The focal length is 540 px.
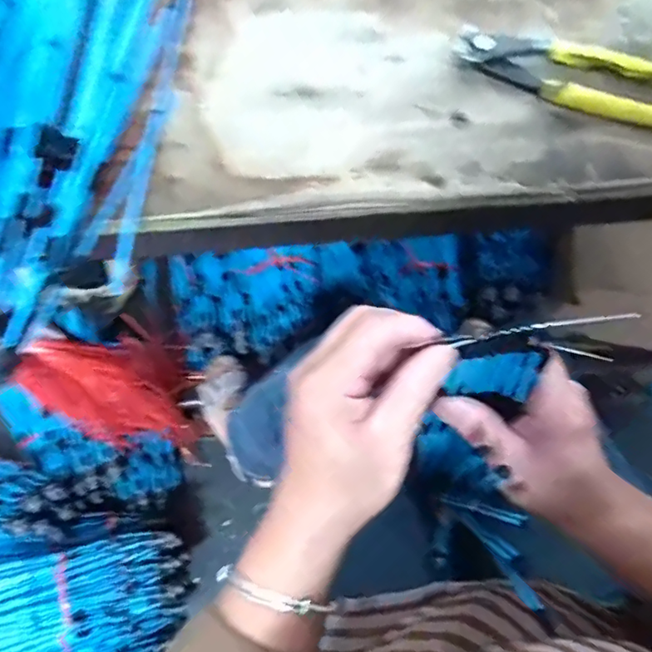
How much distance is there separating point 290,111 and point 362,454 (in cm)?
24.7

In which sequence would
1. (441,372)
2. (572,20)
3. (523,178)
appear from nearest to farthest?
1. (441,372)
2. (523,178)
3. (572,20)

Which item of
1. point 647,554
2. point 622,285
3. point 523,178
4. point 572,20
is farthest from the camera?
point 622,285

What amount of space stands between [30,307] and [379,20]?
0.305 meters

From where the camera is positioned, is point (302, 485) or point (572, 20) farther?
point (572, 20)

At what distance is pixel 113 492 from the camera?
0.952 metres

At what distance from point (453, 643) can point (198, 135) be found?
35.9 cm

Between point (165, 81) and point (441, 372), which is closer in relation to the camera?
point (441, 372)

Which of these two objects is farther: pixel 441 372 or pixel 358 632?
pixel 358 632

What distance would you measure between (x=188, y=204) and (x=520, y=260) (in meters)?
0.666

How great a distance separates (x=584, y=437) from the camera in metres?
0.272

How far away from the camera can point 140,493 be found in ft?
3.098

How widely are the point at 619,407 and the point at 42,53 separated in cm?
112.0

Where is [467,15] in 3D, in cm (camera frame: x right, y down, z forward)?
(10.1, -22.2, 39.3)

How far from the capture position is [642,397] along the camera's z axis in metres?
1.061

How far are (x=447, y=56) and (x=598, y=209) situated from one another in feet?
0.489

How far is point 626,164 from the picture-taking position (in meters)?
0.359

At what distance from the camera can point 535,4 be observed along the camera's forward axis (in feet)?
1.298

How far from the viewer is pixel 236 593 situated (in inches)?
9.83

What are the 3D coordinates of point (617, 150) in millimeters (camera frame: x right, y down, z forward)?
(192, -115, 358)

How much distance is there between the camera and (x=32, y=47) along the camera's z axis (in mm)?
300

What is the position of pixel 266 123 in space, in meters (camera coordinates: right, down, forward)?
(-0.040, -0.135, 0.365)

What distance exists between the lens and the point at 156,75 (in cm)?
36.1
